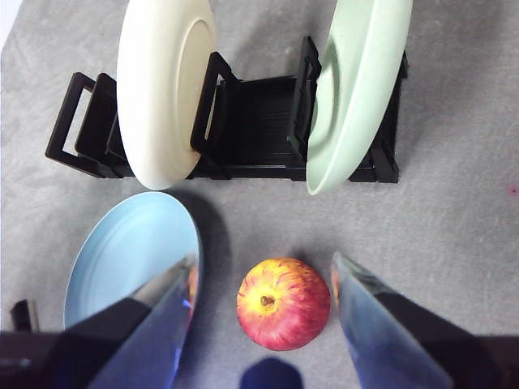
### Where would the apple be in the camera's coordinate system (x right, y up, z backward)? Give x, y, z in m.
(0.013, -0.081, -0.268)

